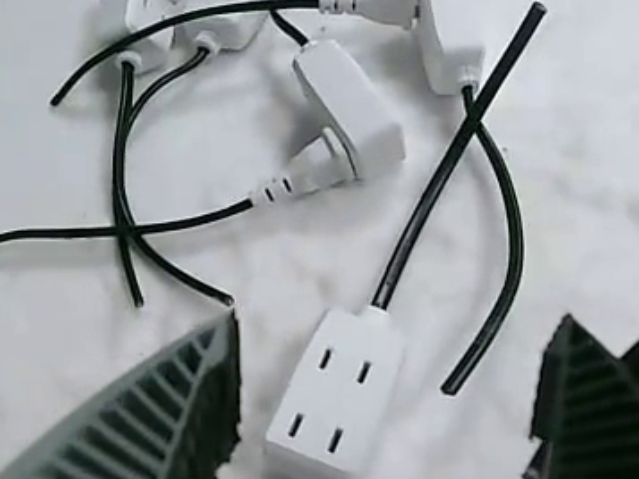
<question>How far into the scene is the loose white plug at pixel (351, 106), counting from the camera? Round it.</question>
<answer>Roughly 28 cm.</answer>
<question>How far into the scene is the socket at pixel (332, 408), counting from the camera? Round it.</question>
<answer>Roughly 24 cm.</answer>
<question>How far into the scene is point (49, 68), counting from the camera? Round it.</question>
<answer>Roughly 36 cm.</answer>
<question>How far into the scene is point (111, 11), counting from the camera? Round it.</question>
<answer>Roughly 33 cm.</answer>
